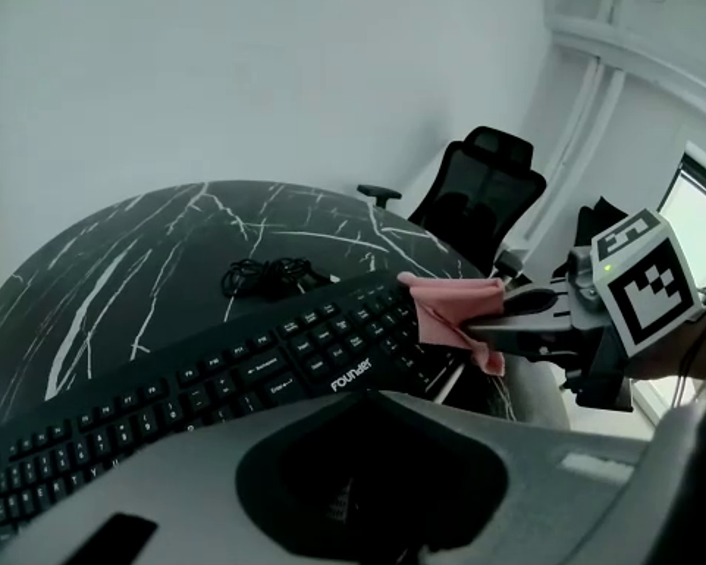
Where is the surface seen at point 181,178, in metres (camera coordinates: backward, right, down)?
(-0.553, -0.534, -0.318)

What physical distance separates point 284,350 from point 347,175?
2.767 ft

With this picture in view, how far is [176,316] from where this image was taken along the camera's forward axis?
18.1 centimetres

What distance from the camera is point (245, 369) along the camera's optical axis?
0.460 ft

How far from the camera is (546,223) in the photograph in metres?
1.341

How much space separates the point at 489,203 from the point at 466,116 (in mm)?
525

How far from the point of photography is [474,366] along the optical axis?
0.656 feet

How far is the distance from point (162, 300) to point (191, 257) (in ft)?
0.242

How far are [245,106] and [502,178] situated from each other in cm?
104.9

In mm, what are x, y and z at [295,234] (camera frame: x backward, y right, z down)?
(-322, -86, -72)

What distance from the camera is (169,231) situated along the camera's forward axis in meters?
0.273

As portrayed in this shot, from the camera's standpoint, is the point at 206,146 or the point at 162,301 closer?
the point at 162,301

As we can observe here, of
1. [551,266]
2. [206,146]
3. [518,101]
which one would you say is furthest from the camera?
[551,266]

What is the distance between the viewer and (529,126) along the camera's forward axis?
1.208m

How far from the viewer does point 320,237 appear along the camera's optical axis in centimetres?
32.8

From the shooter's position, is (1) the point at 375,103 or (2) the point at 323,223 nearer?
(2) the point at 323,223

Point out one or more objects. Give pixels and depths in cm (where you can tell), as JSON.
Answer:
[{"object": "end keys", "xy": [338, 348], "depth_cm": 16.9}, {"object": "coiled black cable", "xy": [266, 276]}, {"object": "cloth", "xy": [454, 311], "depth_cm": 19.7}]

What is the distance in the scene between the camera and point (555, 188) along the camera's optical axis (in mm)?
1217
